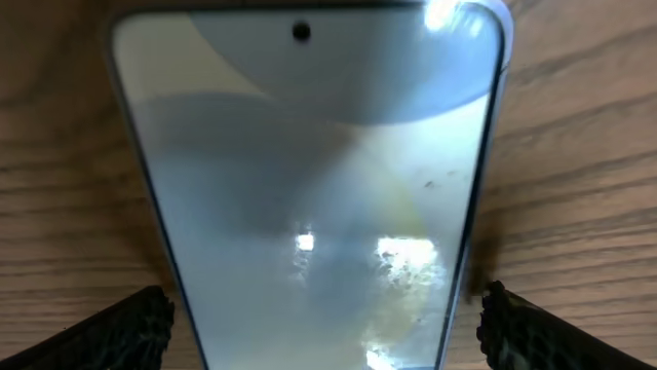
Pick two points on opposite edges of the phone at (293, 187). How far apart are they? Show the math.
Actual size ≈ 7.5 cm
Edges: (149, 191), (481, 183)
Size in the image = √((481 - 149)² + (191 - 183)²) = 332 px
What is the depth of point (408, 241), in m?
0.08
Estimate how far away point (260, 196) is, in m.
0.07
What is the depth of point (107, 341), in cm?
7.2
